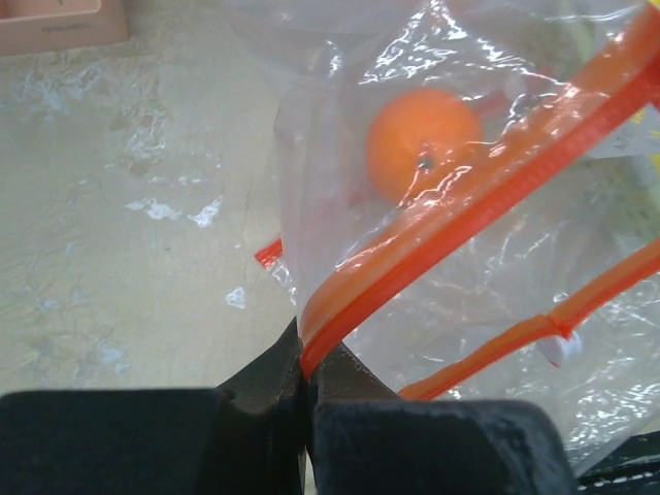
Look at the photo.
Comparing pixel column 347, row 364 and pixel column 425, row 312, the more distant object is pixel column 425, row 312.
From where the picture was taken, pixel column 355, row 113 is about 33.4 centimeters away.
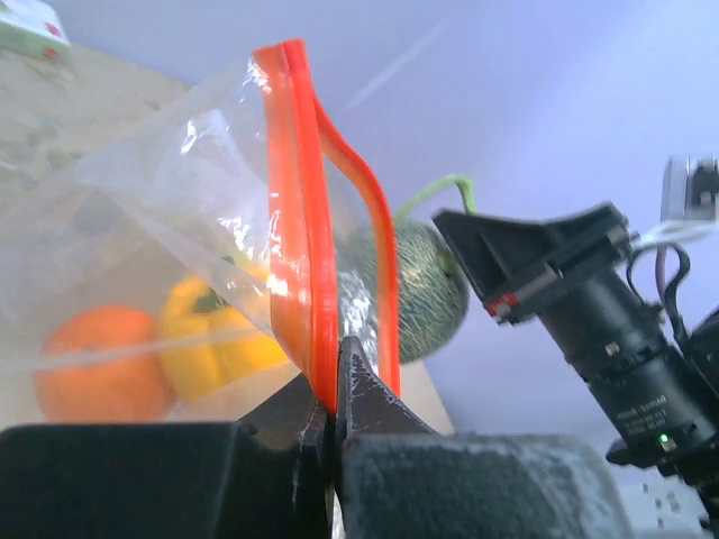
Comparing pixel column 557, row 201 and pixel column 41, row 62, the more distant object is pixel column 557, row 201.
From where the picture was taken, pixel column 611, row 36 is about 69.4 centimeters away.
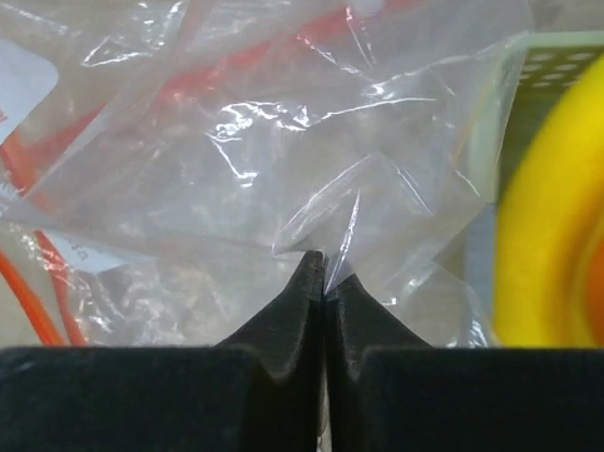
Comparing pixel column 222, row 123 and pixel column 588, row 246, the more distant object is pixel column 222, row 123.
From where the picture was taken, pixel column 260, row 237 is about 26.4 centimeters away.
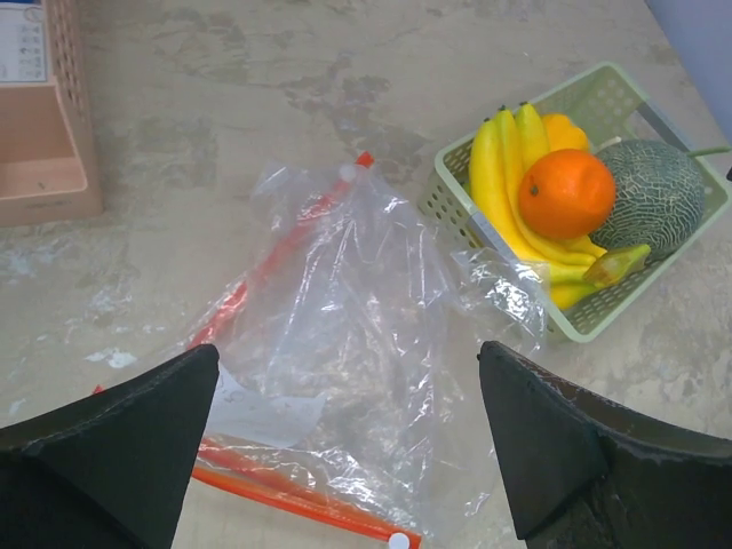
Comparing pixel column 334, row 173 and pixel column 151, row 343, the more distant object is pixel column 334, row 173.
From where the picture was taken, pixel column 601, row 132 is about 55.1 centimeters away.
